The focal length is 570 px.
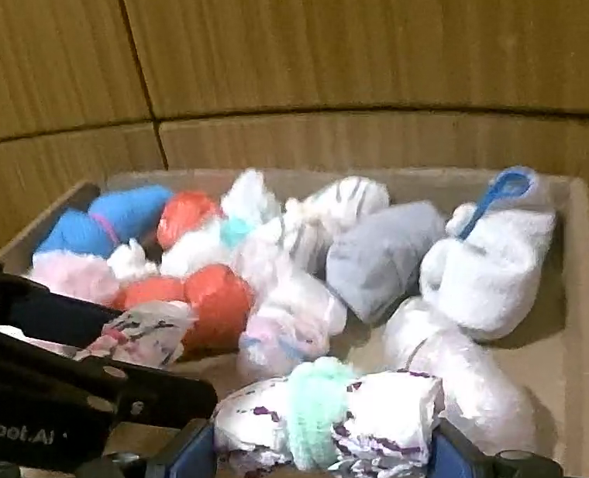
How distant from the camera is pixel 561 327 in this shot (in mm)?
228

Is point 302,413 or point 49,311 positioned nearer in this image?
point 302,413

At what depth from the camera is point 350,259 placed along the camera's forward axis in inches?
9.97

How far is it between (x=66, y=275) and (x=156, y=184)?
0.11 metres

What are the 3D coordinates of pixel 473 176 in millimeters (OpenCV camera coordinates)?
(88, -32, 268)

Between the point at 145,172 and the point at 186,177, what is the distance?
3.2 centimetres

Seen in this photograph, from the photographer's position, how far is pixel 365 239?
0.850ft

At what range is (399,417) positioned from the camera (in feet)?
0.38

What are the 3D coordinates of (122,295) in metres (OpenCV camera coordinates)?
(-0.079, 0.025, 0.251)

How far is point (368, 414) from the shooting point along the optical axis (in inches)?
4.61

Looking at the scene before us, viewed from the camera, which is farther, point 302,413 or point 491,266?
point 491,266

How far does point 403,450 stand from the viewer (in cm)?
11.2

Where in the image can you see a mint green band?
(332,417)

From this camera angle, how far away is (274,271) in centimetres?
24.9

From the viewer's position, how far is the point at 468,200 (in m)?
0.27

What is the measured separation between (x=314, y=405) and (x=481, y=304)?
11.1cm

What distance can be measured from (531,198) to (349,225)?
88mm

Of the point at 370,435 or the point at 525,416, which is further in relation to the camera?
the point at 525,416
